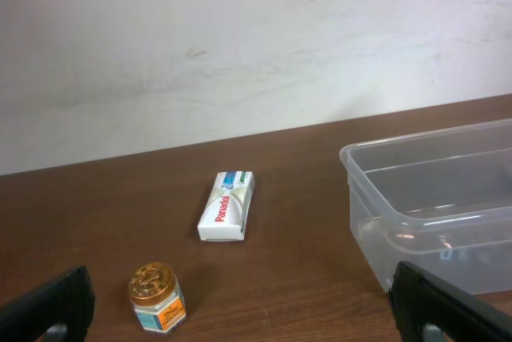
Measured from the fingertips, the jar at (155, 294) is 18.0 centimetres away.
From the hand's current position, the container at (450, 203) is to the right.
Along the gripper's pointing direction, the container at (450, 203) lies ahead of the fingertips by 22.8 centimetres.
